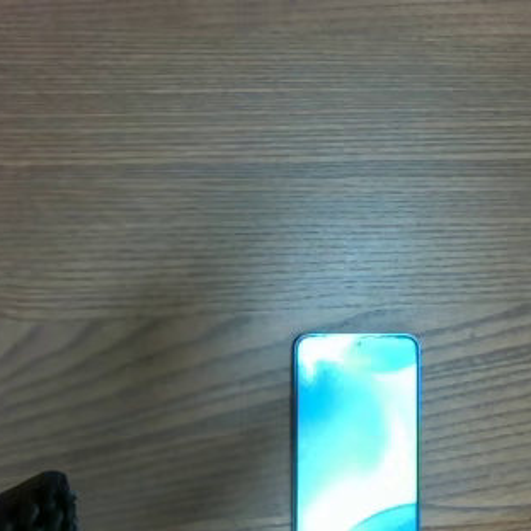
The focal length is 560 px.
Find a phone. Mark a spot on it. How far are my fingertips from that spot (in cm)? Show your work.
Where the fingertips would meet: pixel (340, 503), depth ≈ 9.5 cm
Phone: pixel (356, 368), depth ≈ 32.9 cm
Ahead = object depth − fingertip depth = 32.9 − 9.5 = 23.4 cm
Right of the fingertips ≈ 0.7 cm
Down from the fingertips ≈ 0.2 cm
Straight-line distance = √(ahead² + right² + down²) = √(23.4² + 0.7² + 0.2²) = 23.4 cm
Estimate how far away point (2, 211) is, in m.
0.310
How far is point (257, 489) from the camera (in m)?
0.326
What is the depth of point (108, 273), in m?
0.317
